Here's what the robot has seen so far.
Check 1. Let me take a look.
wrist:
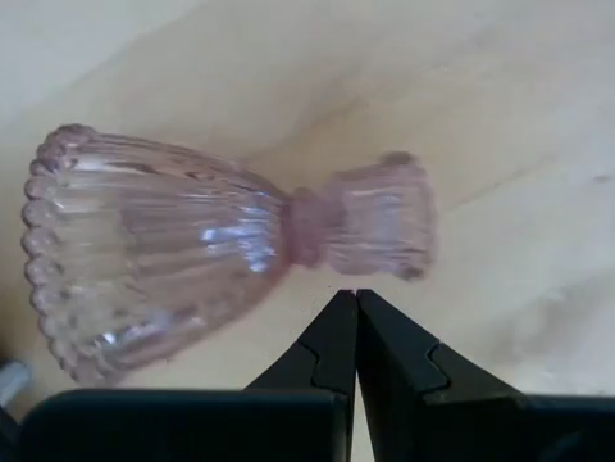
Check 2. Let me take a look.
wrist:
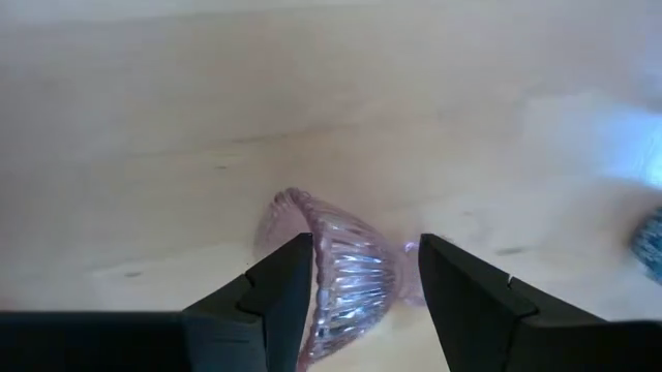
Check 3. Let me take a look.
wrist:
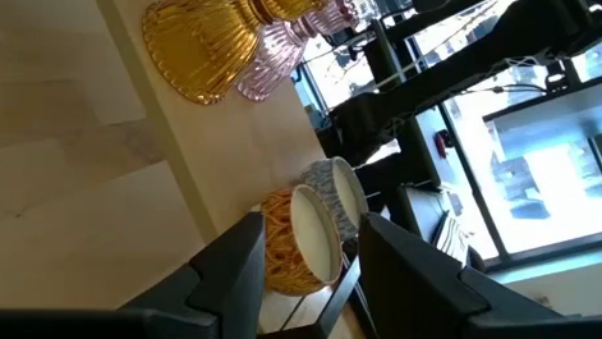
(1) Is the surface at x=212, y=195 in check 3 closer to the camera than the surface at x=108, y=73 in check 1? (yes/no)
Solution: no
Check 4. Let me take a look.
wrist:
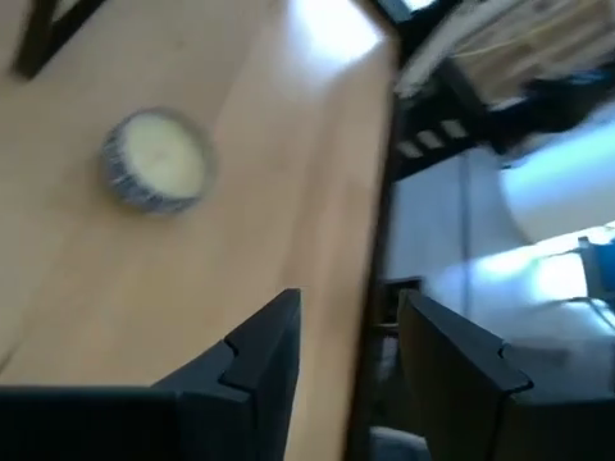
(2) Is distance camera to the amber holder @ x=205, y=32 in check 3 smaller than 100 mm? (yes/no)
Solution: no
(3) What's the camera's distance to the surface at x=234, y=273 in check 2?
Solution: 164 mm
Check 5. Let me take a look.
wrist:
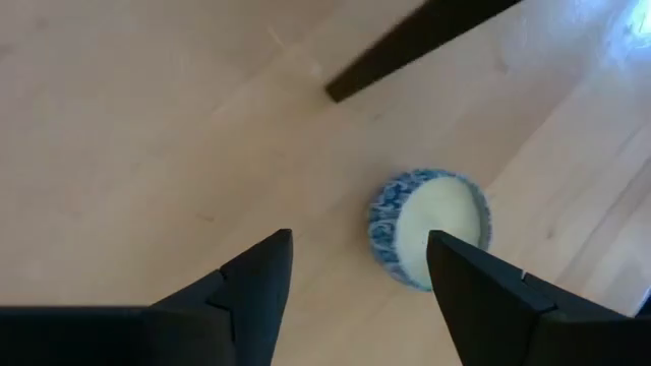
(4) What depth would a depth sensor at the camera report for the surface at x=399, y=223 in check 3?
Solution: 999 mm
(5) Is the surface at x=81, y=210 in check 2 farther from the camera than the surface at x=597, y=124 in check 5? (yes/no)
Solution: no
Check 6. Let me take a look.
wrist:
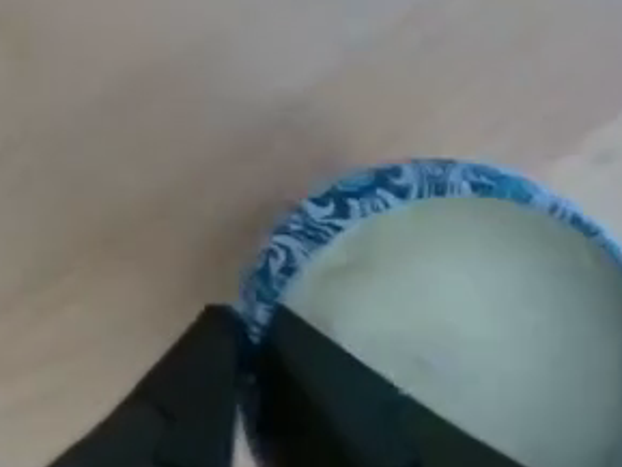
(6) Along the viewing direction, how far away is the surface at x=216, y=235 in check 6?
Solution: 126 mm
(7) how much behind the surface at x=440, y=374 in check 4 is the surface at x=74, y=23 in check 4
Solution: 184 mm
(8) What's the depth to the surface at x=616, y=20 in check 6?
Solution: 161 mm
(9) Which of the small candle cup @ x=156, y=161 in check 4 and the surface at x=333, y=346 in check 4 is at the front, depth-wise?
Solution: the small candle cup @ x=156, y=161 in check 4
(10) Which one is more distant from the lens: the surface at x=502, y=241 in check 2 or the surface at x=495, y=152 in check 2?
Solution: the surface at x=502, y=241 in check 2
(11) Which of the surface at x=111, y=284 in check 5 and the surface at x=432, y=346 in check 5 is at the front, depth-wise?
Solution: the surface at x=111, y=284 in check 5
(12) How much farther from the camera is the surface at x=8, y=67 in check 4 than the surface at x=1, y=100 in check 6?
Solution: 128 mm
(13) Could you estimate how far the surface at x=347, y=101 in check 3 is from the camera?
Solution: 597 mm
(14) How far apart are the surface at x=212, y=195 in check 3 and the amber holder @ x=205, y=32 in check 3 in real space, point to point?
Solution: 91 mm
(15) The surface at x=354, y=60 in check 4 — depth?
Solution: 499 mm
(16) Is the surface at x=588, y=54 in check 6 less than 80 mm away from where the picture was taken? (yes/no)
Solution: no
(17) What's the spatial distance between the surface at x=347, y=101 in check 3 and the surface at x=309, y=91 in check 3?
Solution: 2569 mm
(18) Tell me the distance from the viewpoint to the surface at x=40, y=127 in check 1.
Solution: 136 mm
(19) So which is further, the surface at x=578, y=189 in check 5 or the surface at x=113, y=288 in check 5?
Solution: the surface at x=578, y=189 in check 5
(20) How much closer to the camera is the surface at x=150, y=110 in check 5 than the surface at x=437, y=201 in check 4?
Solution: 2312 mm
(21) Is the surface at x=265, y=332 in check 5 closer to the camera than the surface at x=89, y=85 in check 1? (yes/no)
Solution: yes
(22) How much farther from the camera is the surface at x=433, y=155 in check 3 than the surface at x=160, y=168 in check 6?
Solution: 909 mm
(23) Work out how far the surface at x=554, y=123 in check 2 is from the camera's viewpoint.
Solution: 174 mm
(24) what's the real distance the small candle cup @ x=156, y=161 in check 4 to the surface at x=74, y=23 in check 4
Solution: 112 mm
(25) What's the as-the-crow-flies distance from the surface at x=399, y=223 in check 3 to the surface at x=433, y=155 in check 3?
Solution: 186 mm
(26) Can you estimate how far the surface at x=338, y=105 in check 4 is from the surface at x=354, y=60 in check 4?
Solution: 90 mm
